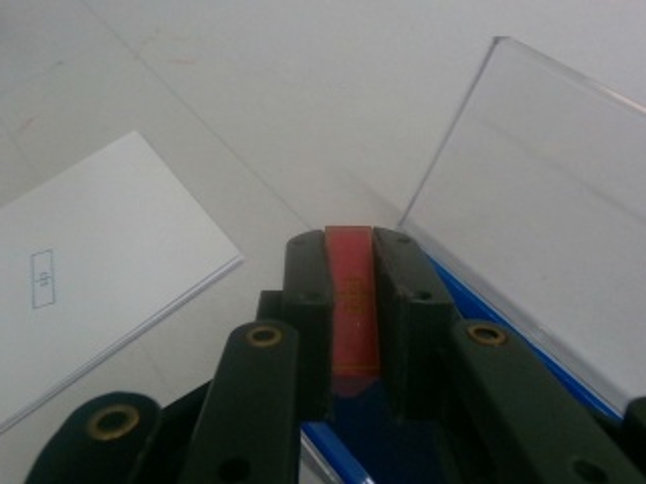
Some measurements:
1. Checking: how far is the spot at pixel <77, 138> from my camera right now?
0.246 m
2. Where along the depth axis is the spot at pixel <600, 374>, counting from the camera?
0.169 m
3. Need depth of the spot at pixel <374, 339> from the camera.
0.093 m
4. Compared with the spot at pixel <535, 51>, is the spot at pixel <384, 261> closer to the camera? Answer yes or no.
yes
